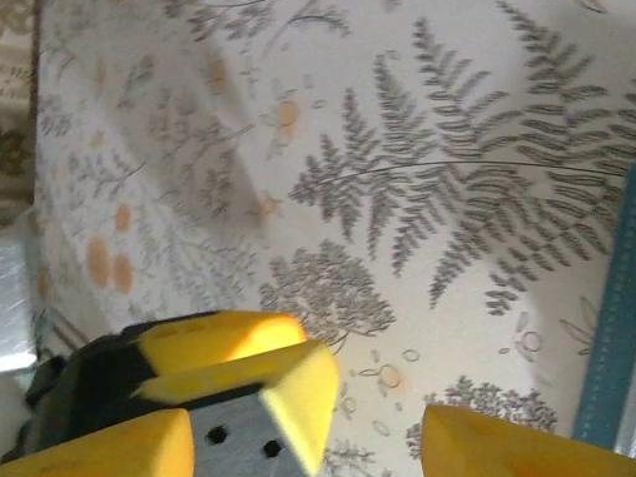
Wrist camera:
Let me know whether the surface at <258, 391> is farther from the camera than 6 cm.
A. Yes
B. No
A.
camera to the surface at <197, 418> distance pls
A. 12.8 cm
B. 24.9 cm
A.
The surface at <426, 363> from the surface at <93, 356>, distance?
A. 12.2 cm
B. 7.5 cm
A.
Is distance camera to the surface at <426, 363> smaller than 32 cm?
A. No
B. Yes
B.
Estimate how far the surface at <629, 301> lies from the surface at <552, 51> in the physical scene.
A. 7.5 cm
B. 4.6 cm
A.
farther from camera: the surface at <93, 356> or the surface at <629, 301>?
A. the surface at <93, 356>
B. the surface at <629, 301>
A.
